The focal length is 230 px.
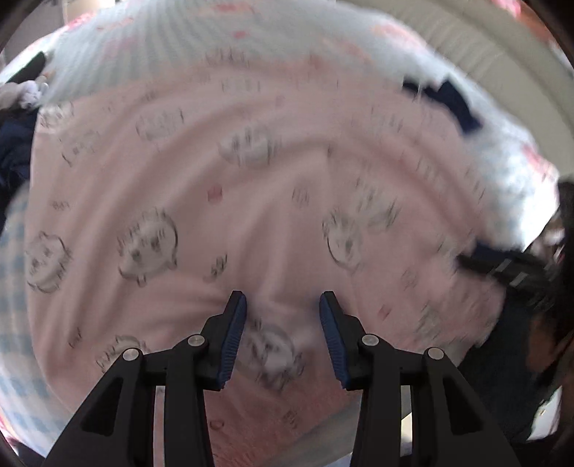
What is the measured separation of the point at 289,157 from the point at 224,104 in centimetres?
7.9

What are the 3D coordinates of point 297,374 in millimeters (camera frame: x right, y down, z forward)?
(6, 67, 93)

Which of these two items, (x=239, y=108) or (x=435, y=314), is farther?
(x=239, y=108)

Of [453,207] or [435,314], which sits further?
[453,207]

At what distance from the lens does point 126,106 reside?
13.9 cm

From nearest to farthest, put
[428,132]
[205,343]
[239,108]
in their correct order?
[205,343] < [239,108] < [428,132]

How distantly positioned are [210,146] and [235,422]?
159 mm

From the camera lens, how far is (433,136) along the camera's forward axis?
0.747 feet

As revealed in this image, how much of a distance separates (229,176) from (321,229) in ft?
0.200

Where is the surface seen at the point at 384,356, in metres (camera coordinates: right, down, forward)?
(0.035, 0.043, 0.067)

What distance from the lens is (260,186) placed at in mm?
128

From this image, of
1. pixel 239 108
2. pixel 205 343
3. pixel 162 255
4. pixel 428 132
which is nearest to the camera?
pixel 205 343

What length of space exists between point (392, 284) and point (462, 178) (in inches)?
7.32

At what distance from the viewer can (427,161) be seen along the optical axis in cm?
20.0

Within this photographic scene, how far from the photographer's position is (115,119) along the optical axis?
129mm

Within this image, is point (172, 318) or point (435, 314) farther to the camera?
point (435, 314)

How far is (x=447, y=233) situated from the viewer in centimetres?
15.7

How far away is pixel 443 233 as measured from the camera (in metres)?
0.156

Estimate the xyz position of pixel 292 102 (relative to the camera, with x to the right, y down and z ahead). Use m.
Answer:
(0.005, -0.118, 0.181)

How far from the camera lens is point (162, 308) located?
89 mm

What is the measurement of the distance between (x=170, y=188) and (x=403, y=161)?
0.639ft

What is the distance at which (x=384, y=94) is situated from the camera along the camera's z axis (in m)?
0.267

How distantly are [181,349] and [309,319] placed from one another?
0.060 meters
